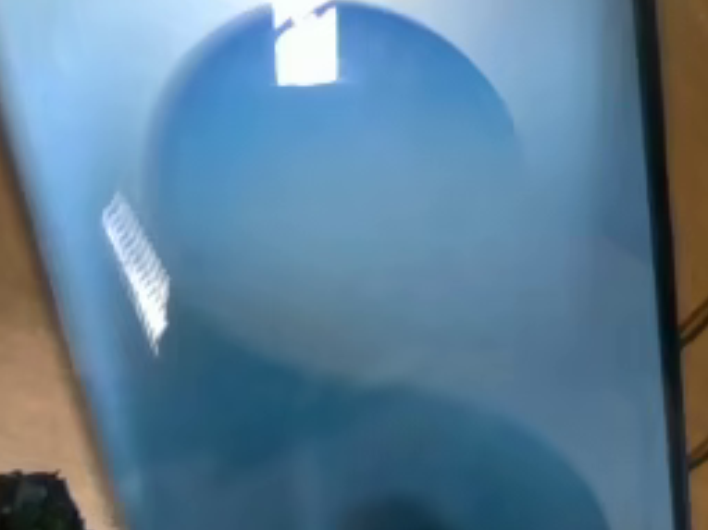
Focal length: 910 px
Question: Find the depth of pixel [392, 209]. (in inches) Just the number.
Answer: 4.0

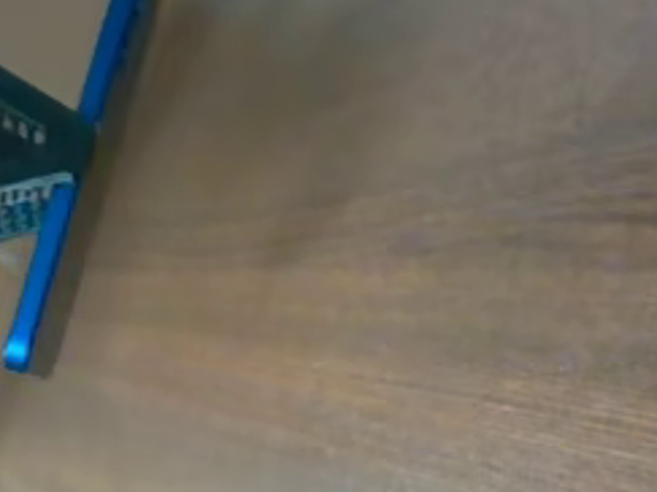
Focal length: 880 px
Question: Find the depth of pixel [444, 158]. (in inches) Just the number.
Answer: 17.7

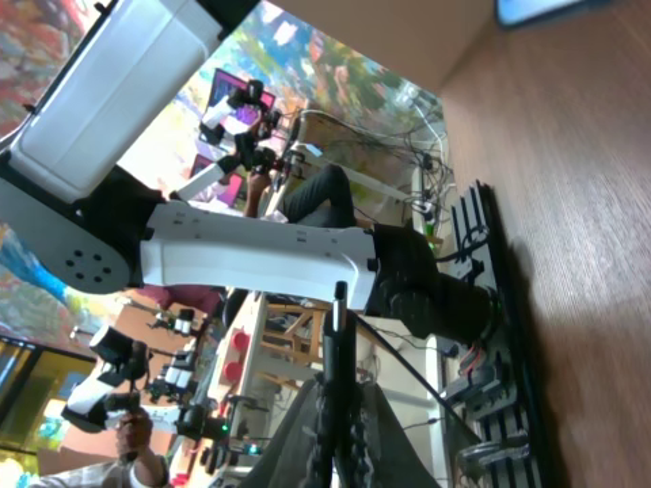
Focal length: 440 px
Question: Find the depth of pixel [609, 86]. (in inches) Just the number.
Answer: 17.0

